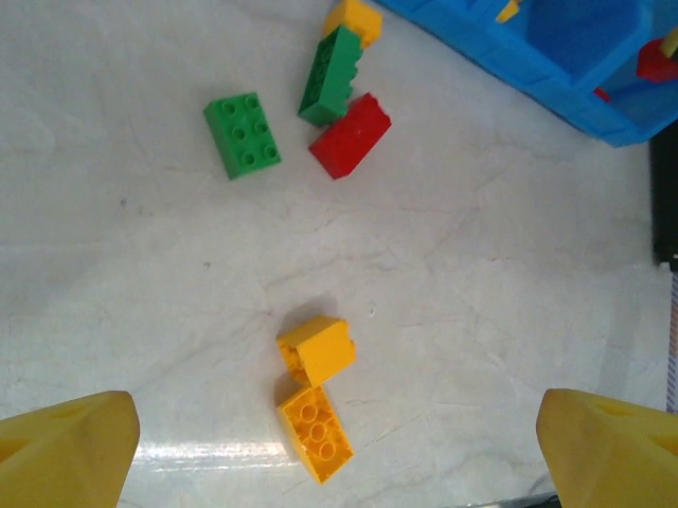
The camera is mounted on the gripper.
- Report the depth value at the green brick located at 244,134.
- Approximately 25.8cm
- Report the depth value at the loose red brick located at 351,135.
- Approximately 30.2cm
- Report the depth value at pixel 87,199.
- Approximately 22.9cm
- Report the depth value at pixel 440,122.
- Approximately 38.1cm
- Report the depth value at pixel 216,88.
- Approximately 27.0cm
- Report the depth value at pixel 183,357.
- Approximately 25.4cm
